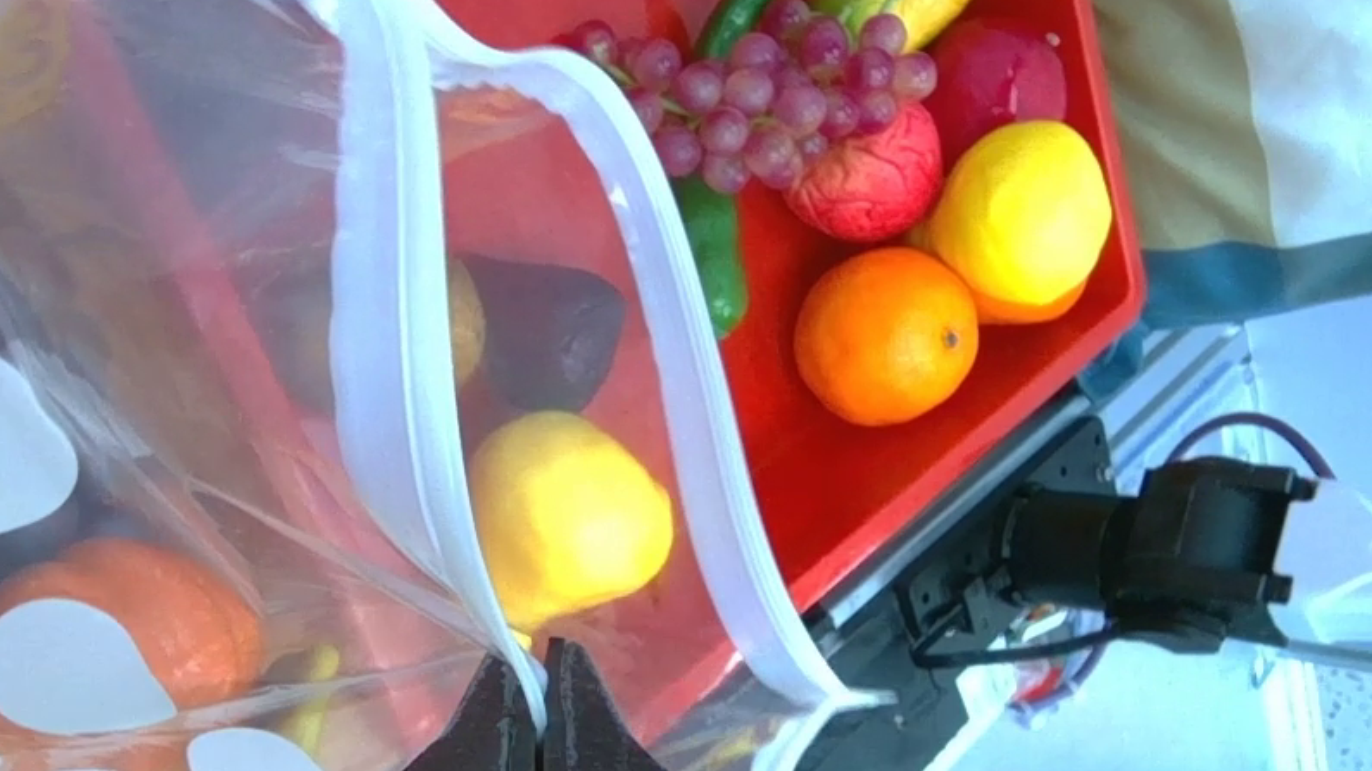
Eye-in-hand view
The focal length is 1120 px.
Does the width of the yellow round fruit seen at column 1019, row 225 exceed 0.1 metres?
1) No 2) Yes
1) No

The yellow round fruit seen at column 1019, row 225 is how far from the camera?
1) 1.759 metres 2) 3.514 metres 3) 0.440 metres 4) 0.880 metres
3) 0.440 metres

